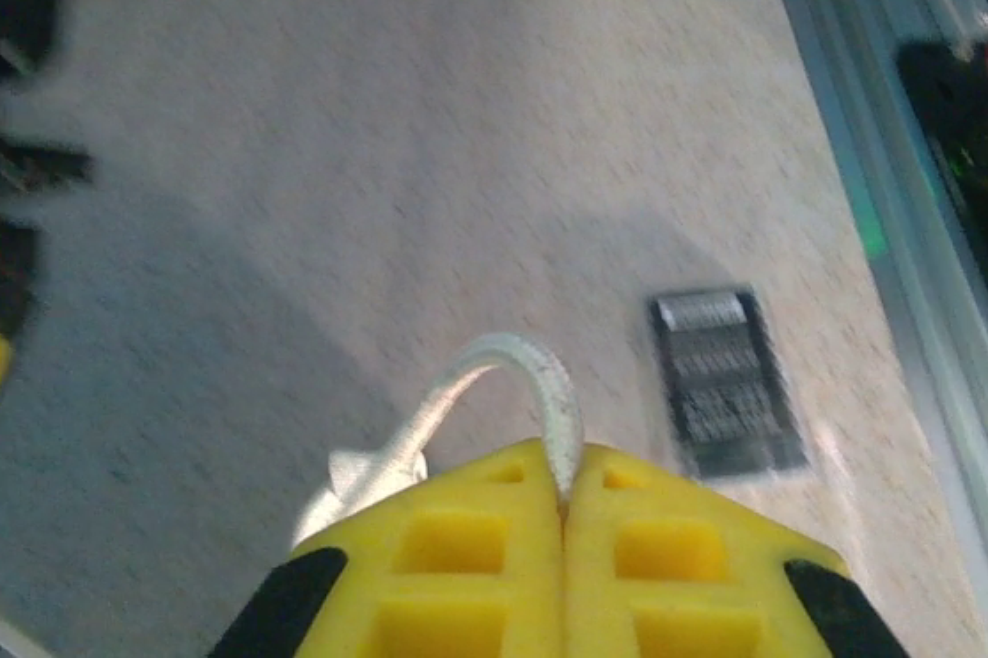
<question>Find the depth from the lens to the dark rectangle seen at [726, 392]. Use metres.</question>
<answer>0.278 m</answer>
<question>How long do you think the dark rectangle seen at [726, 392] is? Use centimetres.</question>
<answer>7.8 cm</answer>
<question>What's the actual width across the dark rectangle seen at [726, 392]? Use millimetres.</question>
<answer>48 mm</answer>
